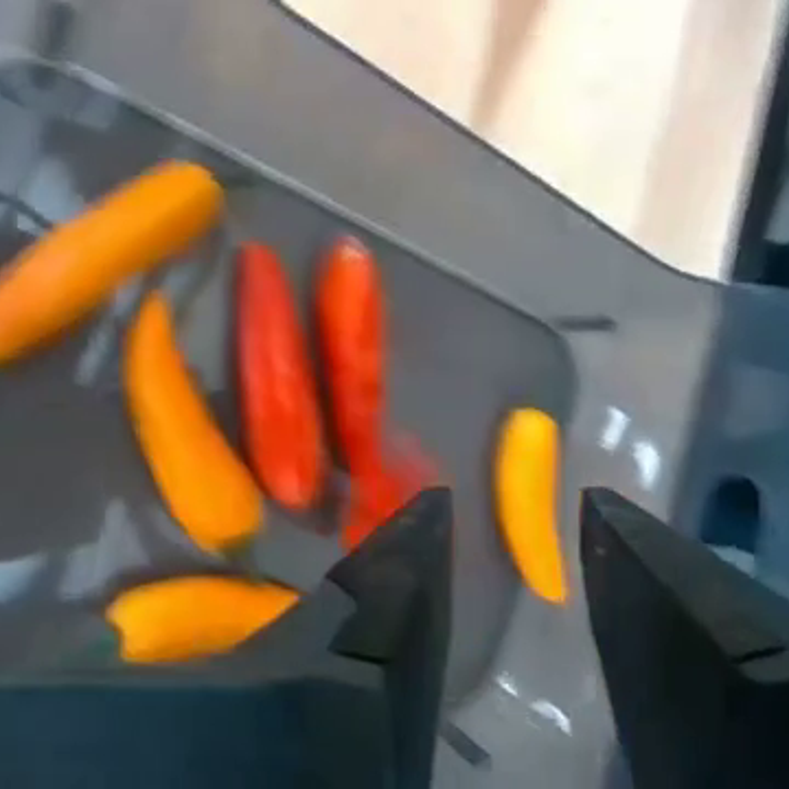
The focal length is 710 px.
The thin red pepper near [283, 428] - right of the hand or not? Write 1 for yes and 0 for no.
0
